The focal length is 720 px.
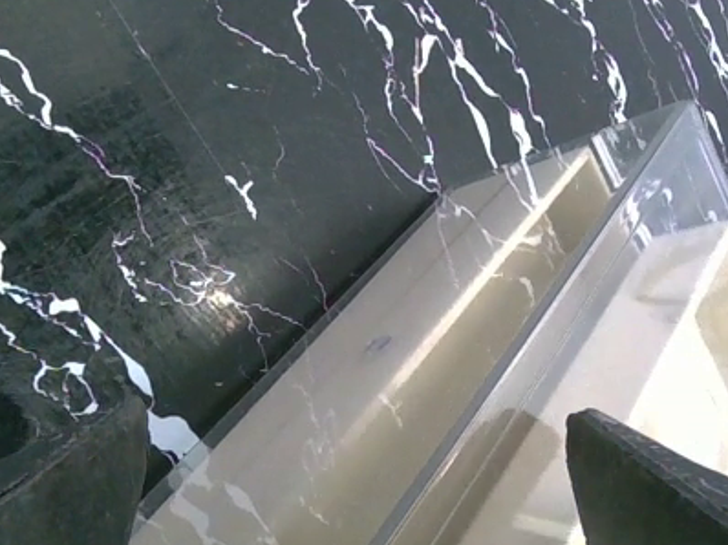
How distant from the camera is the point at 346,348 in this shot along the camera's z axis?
0.736 feet

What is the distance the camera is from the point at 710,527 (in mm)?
85

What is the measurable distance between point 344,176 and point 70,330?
0.114 m

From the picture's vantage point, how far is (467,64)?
1.061ft

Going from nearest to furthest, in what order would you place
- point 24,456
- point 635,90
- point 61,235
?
point 24,456 < point 61,235 < point 635,90

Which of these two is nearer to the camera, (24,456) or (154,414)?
(24,456)

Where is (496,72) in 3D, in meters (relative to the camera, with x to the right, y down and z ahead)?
(0.061, -0.092, 0.337)

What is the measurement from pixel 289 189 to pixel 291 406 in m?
0.078

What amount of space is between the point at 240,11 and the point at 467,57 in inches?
4.60

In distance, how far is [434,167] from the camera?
0.298 meters

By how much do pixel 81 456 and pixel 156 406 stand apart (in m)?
0.092

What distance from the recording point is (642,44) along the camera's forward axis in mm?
441

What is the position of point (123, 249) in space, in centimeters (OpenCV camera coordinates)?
(-6.9, -0.6, 20.5)

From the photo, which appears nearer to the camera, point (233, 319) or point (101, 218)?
point (101, 218)

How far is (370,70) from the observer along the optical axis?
0.283 m

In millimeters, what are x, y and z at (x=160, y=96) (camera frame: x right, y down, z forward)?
(-62, -53, 221)

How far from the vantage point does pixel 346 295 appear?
253 mm

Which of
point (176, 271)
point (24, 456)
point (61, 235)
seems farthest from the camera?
point (176, 271)

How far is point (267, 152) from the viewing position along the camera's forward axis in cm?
24.4

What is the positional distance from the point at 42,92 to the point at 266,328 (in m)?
0.093

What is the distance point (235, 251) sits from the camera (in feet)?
0.751

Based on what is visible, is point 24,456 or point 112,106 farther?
point 112,106

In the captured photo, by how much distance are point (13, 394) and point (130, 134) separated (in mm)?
82
